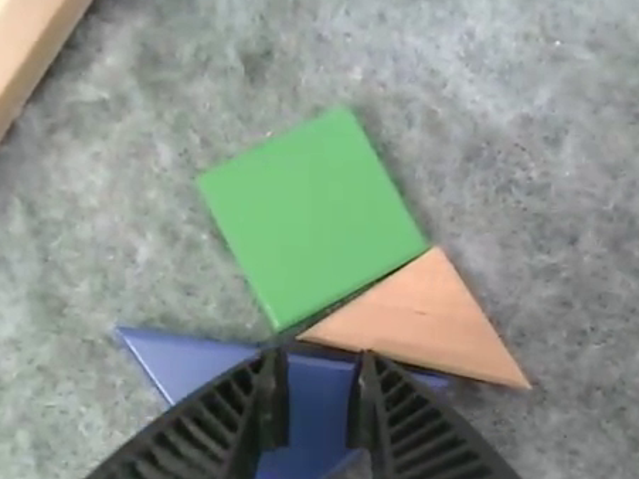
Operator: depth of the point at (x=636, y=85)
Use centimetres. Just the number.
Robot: 14.5
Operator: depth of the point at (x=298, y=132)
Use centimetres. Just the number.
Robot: 13.5
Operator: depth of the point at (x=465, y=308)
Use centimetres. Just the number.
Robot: 12.9
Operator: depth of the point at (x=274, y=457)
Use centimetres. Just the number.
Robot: 12.6
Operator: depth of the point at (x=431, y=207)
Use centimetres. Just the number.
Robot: 14.1
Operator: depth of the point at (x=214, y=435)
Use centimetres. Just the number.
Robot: 10.2
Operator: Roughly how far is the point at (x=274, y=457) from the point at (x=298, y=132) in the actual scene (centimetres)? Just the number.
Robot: 6.7
